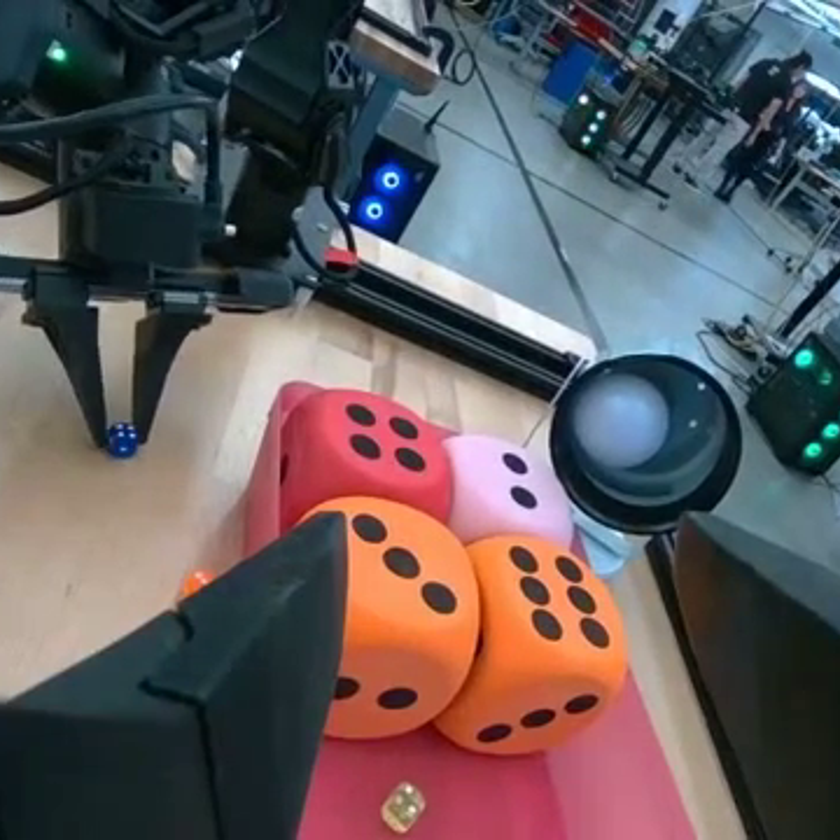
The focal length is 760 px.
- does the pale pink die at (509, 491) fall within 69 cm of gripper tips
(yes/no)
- Yes.
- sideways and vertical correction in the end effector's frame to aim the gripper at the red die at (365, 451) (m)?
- The in-plane displacement from the gripper axis to the red die at (365, 451) amounts to 0.053 m left and 0.092 m down.
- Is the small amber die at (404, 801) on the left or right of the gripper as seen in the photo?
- My answer: left.
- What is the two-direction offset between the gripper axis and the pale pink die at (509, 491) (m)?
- The sideways and vertical offset from the gripper's axis to the pale pink die at (509, 491) is 0.022 m right and 0.128 m down.
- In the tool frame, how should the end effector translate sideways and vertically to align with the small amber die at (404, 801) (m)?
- The gripper should go 0.031 m left and 0.217 m down.
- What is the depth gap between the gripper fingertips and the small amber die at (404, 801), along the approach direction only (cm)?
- That'd be 15.5 cm.
